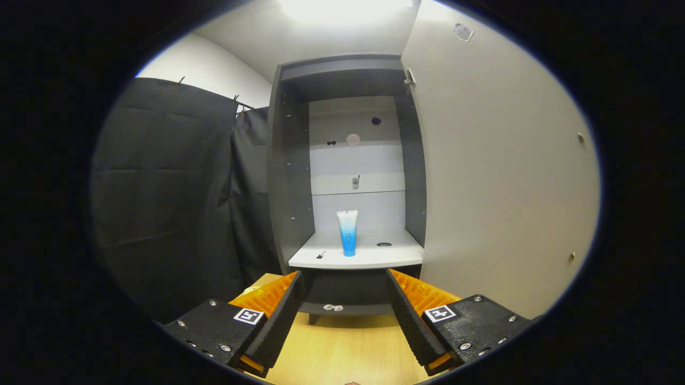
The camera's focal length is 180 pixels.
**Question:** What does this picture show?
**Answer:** It shows a gripper facing an open grey cabinet with a blue and white tube standing on a white shelf.

**Question:** How far does the camera sit from the cabinet seen at <289, 176>?
**Answer:** Estimated at 44.7 centimetres.

**Question:** What's the distance to pixel <226, 190> from the camera position?
**Answer:** 87.2 centimetres or so.

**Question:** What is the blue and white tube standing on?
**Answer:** A white shelf in a cabinet

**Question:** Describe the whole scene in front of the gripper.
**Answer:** A tall grey cabinet stands open, with a blue and white tube upright on its white shelf. A dark curtain hangs to the left and a large pale door is open on the right. The gripper's black and orange fingers reach in from the bottom of the view.

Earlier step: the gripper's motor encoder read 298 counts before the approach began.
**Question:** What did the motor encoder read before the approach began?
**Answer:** 298 counts

